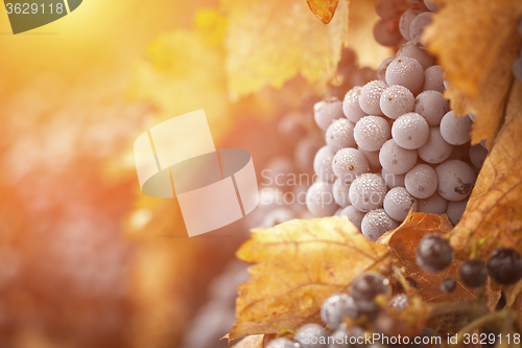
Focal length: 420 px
Range to the single grape @ (454, 180)?
A. 1in
B. 3in
C. 2in
D. 6in
Answer: D
Depth of the dark grape @ (434, 253) from the viewer?
A. 3in
B. 5in
Answer: B
I want to know how far the spot at pixel (461, 3) is from the camera.
A. 11in
B. 7in
C. 5in
Answer: C
What's the distance between the dry brown leaf @ (299, 271) and the dark grape @ (434, 253)?
A. 1in
B. 3in
C. 2in
D. 6in
Answer: C
